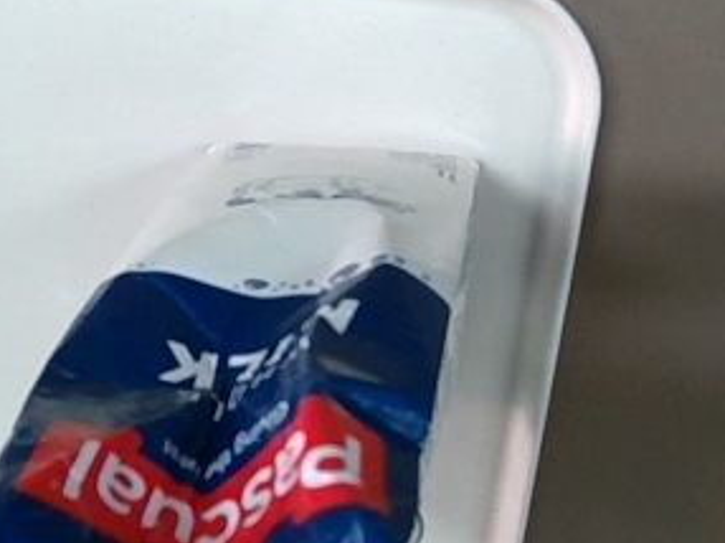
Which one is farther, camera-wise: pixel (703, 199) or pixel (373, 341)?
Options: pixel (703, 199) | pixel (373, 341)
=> pixel (703, 199)
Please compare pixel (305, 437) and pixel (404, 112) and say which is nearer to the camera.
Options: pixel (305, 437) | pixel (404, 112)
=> pixel (305, 437)
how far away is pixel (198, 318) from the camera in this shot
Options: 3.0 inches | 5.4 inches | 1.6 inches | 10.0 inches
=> 5.4 inches
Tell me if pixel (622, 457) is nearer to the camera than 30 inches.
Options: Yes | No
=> Yes
